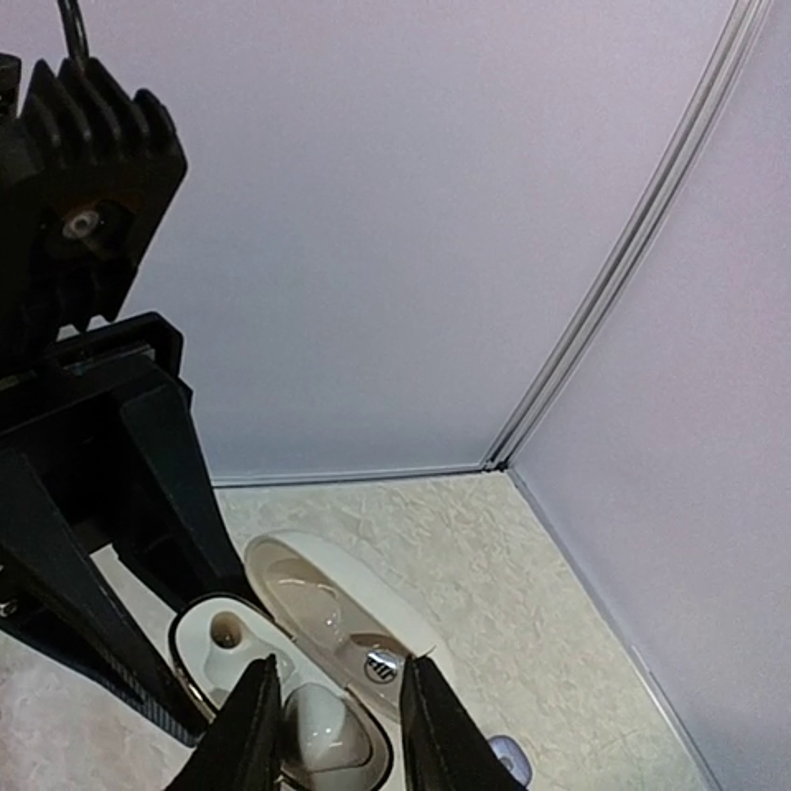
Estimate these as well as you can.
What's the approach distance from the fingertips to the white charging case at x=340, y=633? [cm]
about 1.0 cm
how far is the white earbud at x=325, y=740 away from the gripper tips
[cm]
about 1.1 cm
